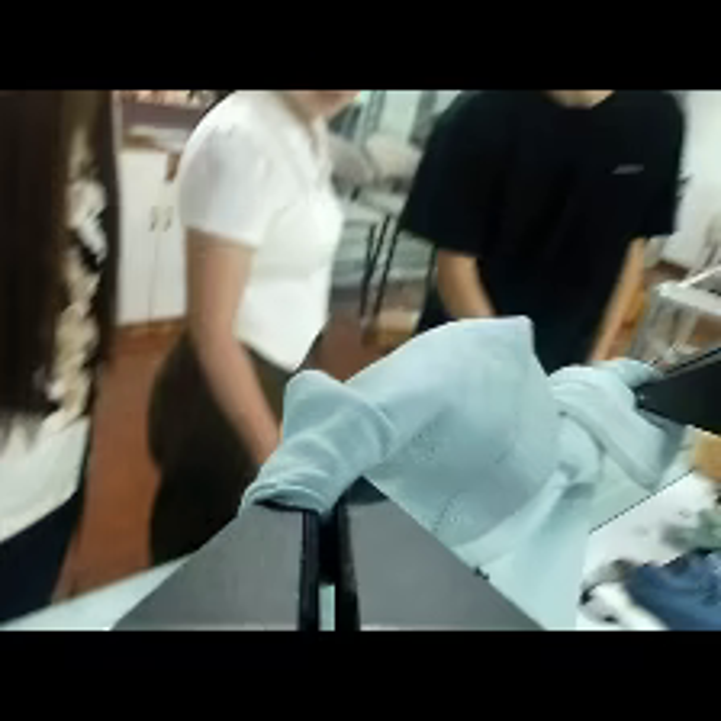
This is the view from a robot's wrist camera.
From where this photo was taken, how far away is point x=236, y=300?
1035 millimeters
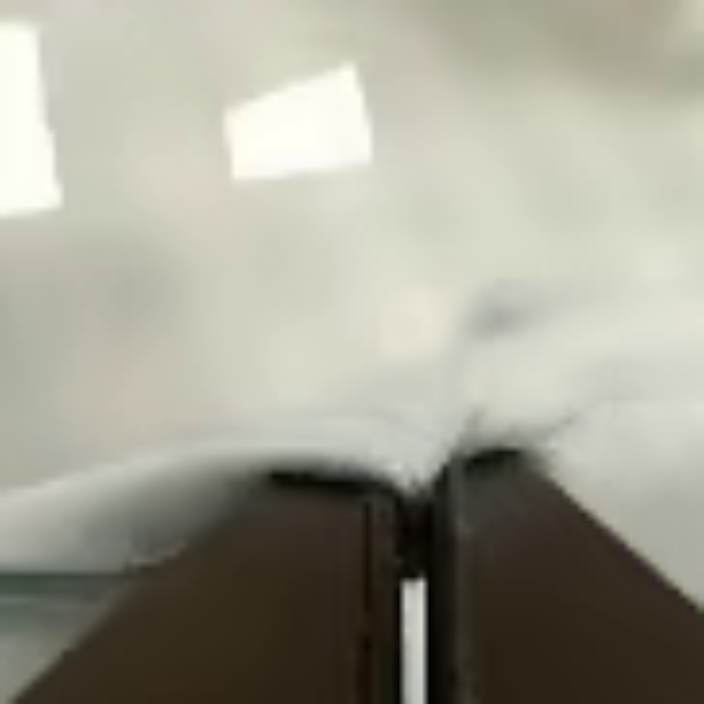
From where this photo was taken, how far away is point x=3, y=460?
678 millimeters
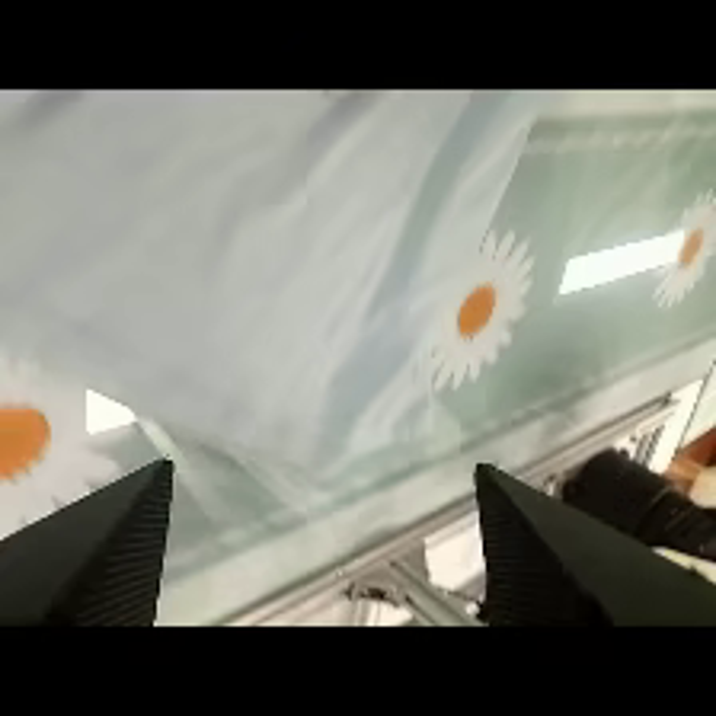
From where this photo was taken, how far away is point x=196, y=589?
448 millimeters
